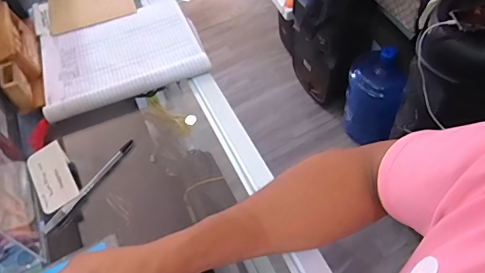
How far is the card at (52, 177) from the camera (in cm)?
51.8
